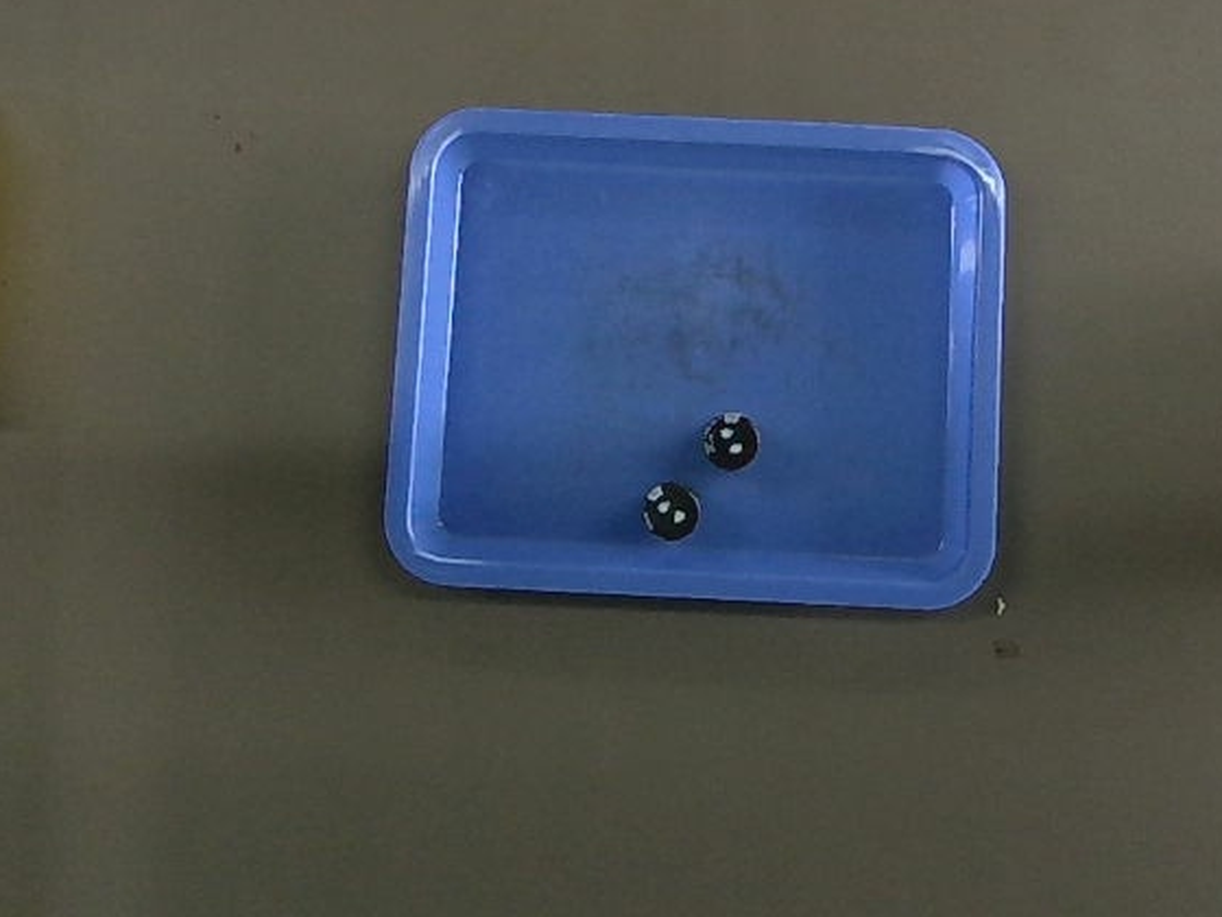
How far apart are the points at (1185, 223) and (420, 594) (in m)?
0.483
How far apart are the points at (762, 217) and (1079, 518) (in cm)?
24.6
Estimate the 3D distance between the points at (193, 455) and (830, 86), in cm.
42.1
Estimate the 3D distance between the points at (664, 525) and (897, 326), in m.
0.176
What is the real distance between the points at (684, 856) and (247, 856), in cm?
23.9
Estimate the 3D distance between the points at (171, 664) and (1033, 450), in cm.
49.8
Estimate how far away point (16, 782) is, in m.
0.815
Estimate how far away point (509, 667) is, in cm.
83.5
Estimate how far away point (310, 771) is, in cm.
82.4
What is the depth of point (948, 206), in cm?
85.6
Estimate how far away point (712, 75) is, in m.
0.872
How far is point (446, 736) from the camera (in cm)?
82.8
